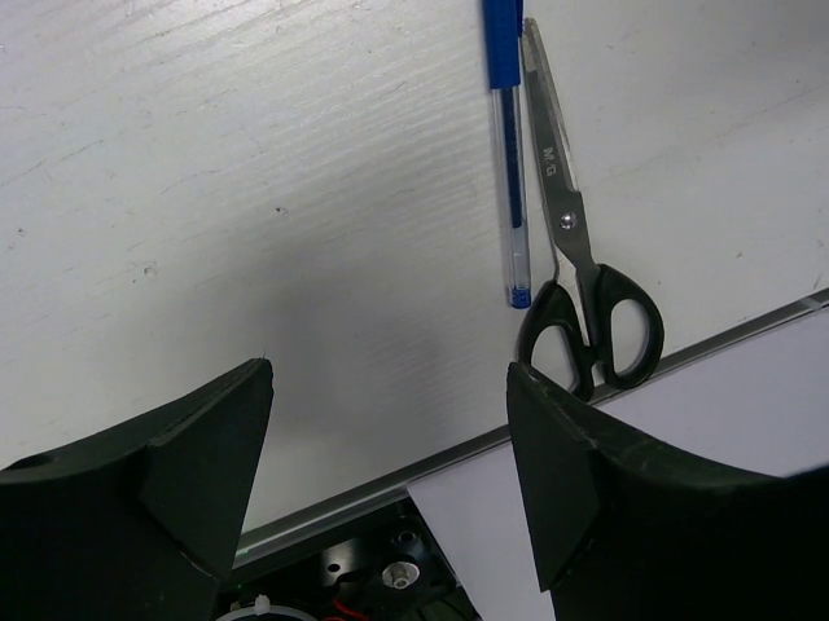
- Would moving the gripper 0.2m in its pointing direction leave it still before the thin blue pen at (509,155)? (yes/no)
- no
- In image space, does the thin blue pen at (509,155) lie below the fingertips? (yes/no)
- no
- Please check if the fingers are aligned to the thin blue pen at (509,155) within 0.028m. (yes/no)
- no
